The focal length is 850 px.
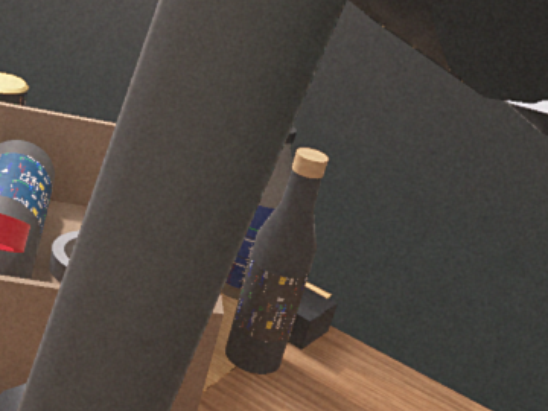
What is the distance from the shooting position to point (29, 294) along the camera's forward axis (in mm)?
687

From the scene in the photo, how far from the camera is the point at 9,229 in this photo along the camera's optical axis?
2.359 ft

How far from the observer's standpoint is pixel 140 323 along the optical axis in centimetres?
41.2

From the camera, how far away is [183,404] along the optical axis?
0.756 meters

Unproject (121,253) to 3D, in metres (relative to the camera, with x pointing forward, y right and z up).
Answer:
(0.402, -0.073, -0.023)

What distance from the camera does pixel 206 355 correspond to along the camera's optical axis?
736mm

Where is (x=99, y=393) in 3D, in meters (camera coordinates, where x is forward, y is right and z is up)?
(0.428, -0.088, -0.095)

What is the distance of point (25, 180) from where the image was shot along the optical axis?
0.919m

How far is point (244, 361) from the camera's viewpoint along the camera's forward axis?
33.81 inches

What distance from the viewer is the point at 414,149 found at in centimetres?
124.2

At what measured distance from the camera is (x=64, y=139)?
104.4 centimetres

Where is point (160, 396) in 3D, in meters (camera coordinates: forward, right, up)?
(0.444, -0.059, -0.100)
